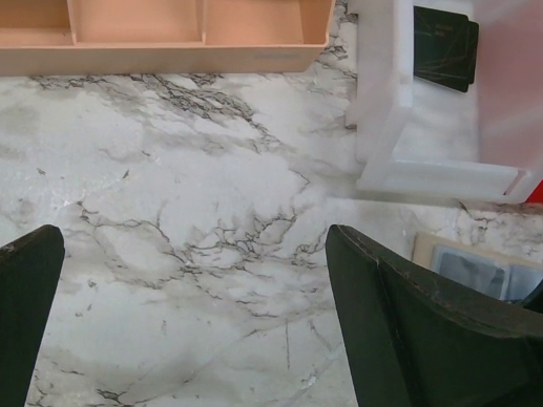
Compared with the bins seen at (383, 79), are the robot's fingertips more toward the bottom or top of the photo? bottom
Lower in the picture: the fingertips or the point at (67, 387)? the point at (67, 387)
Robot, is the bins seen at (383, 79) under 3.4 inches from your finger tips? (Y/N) N
